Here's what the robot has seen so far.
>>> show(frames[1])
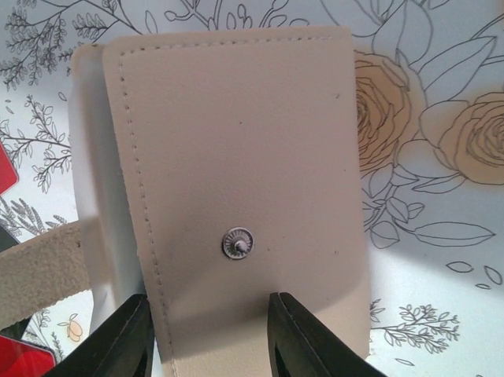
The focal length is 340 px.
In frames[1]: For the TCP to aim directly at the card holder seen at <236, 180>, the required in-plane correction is 0.5 centimetres right and 3.8 centimetres up.
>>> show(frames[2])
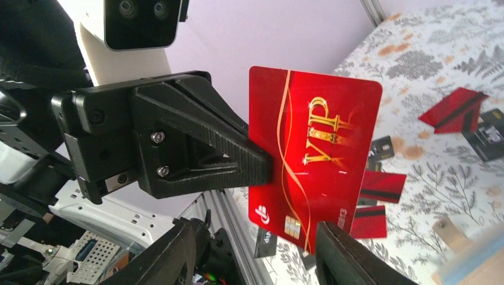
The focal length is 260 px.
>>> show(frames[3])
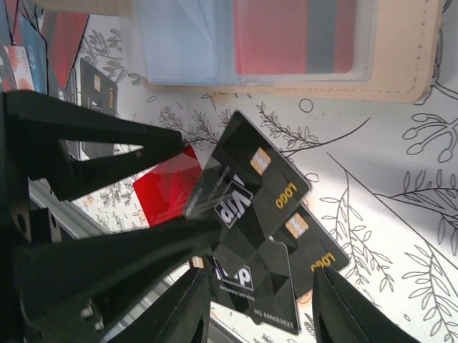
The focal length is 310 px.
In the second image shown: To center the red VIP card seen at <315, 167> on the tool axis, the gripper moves 2.3 centimetres right and 1.9 centimetres up.
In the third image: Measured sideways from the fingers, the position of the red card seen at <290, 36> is 0.8 centimetres right.
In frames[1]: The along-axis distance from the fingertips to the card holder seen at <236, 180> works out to 0.6 centimetres.
